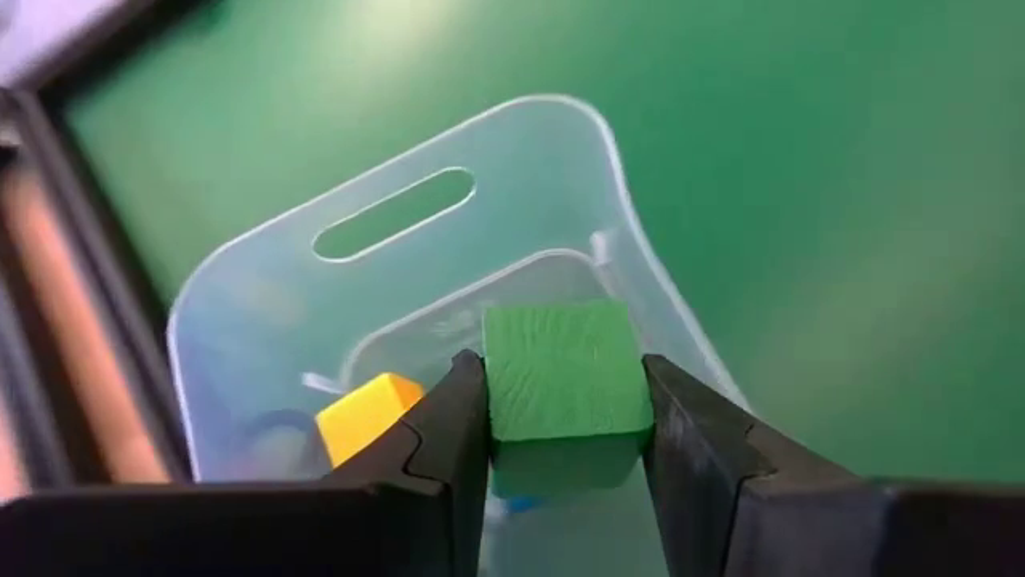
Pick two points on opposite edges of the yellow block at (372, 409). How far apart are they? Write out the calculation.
Physical span: about 3.7 cm
Edge pixels: (323, 442), (414, 382)
Span in the image = sqrt((414 - 323)^2 + (442 - 382)^2) = 109 px
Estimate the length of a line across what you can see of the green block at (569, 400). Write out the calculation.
Physical span: about 3.9 cm
Edge pixels: (563, 302), (576, 493)
Span in the image = sqrt((576 - 563)^2 + (493 - 302)^2) = 191 px
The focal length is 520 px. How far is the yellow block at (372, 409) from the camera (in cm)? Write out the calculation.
Depth = focal length * physical span / span in the image = 520 * 3.7 / 109 = 17.7 cm
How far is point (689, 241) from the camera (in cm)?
21.7
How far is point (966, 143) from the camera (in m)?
0.207
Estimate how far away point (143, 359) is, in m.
0.235
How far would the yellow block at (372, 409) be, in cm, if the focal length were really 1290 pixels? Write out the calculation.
Depth = focal length * physical span / span in the image = 1290 * 3.7 / 109 = 43.8 cm
